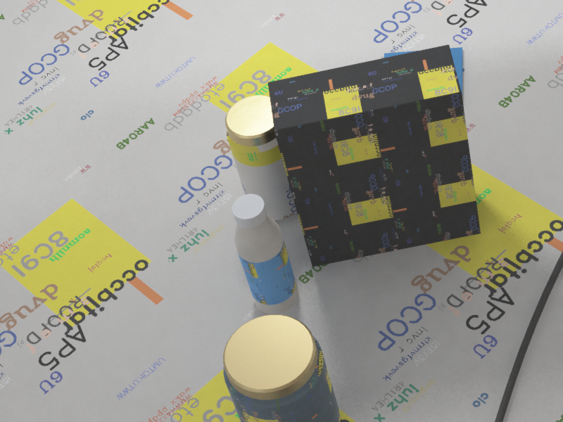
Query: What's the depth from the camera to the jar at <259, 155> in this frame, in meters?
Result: 1.40 meters.
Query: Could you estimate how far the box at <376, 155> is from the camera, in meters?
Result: Looks like 1.32 meters.
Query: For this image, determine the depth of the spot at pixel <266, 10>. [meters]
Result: The spot at pixel <266, 10> sits about 1.69 meters away.
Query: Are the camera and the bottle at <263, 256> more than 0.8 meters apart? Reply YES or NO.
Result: YES.
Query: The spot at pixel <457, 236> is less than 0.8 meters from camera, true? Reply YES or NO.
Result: NO.
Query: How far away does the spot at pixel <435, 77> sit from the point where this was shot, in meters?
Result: Roughly 1.29 meters.
